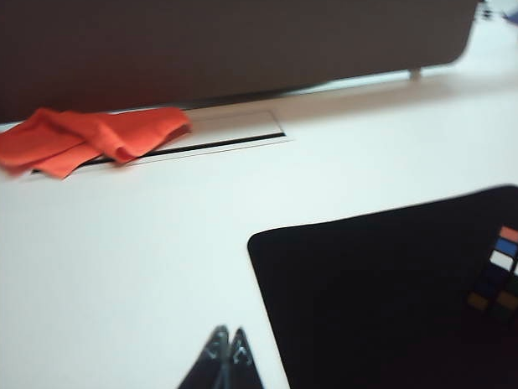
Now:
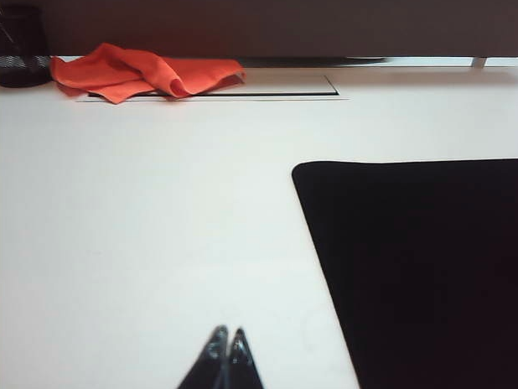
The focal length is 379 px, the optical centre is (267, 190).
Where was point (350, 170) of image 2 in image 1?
[302, 233]
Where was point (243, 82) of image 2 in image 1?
[190, 131]
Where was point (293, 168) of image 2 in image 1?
[248, 241]
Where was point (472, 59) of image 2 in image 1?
[408, 72]
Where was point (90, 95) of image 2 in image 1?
[34, 171]
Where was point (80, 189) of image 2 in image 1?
[37, 299]
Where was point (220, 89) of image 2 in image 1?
[168, 143]
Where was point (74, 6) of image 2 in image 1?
[2, 76]
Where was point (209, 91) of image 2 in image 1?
[157, 148]
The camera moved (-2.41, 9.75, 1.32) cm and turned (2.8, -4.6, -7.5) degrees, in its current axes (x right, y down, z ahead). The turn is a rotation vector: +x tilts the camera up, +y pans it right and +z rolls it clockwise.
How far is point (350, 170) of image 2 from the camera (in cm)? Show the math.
Same point in image 1: (302, 233)
Lens distortion: small
Corrected for the turn = (302, 233) rotated by (-2.8, 4.6, 7.5) degrees = (326, 259)
Parallax in y = 259 − 170 = 89 px
Pixels from centre = 259 − 190 = 69 px
Depth = (focal length × move down − pixels from centre × move ahead) ÷ parallax = (379 × 9.75 − 69 × 1.32) ÷ 89 = (3695.25 − 91.08) ÷ 89 = 3604.17 ÷ 89 = 40.5 cm
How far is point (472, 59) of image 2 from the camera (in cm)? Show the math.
Same point in image 1: (408, 72)
Lens distortion: small
Corrected for the turn = (408, 72) rotated by (-2.8, 4.6, 7.5) degrees = (455, 110)
Parallax in y = 110 − 59 = 51 px
Pixels from centre = 110 − 190 = -80 px
Depth = (focal length × move down − pixels from centre × move ahead) ÷ parallax = (379 × 9.75 − (-80) × 1.32) ÷ 51 = (3695.25 − (-105.6)) ÷ 51 = 3800.85 ÷ 51 = 74.5 cm
